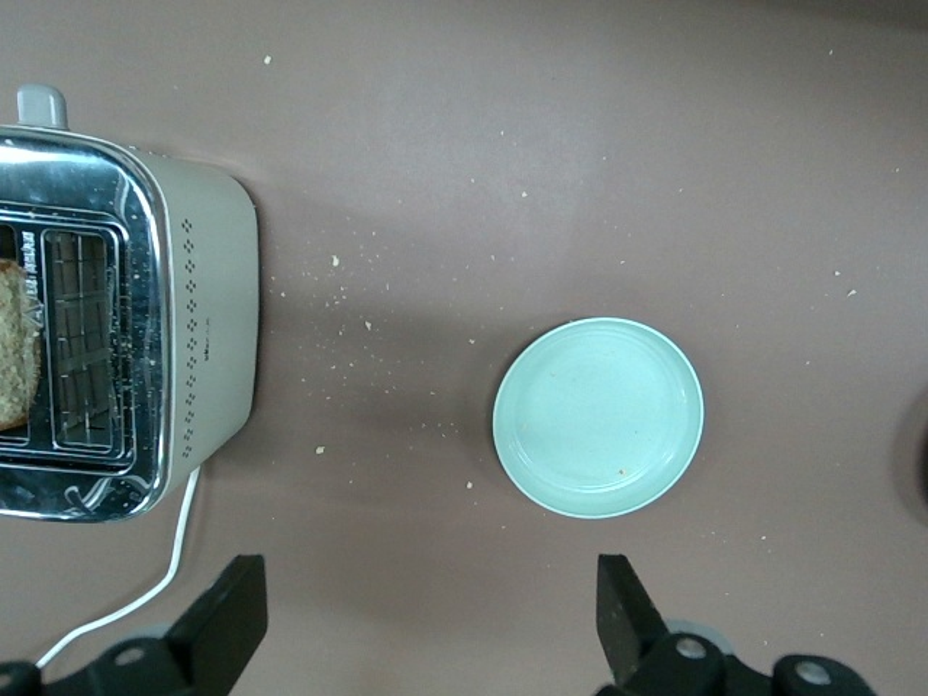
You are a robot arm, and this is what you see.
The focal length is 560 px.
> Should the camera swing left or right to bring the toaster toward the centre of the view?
left
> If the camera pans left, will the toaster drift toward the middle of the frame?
yes
